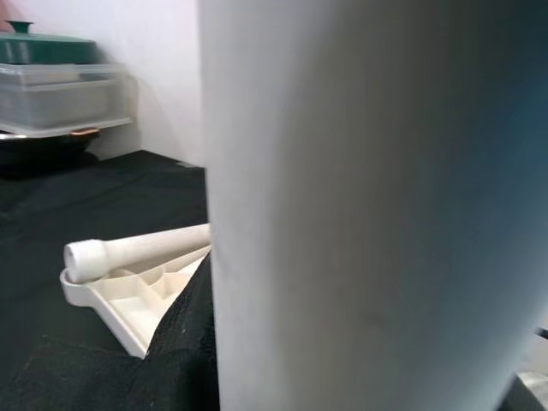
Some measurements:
the spot at x=455, y=383 camera depth (centimeters) = 6
the leg located at x=369, y=214 camera depth (centimeters) = 5
the spot at x=110, y=56 camera depth (centimeters) = 79
the spot at x=92, y=115 camera depth (centimeters) = 77
the spot at x=80, y=151 camera depth (centimeters) = 78
the spot at x=259, y=219 camera depth (centimeters) = 5
